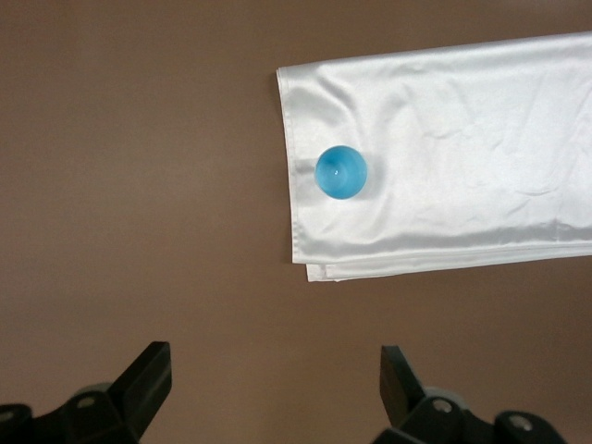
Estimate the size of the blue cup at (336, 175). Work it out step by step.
Real span ≈ 7.3 cm
Edge pixels: (322, 190), (359, 153)
Span in pixels = √((359 − 322)² + (190 − 153)²) = 52 px
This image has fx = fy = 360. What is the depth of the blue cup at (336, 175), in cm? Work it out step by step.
Distance from the camera = focal length × real span / span in pixels = 360 × 7.3 / 52 = 50.5 cm
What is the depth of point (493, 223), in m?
0.589
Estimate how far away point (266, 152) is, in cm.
59.1
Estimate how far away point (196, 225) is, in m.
0.607
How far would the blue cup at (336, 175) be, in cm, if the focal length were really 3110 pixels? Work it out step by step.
Distance from the camera = focal length × real span / span in pixels = 3110 × 7.3 / 52 = 436.6 cm
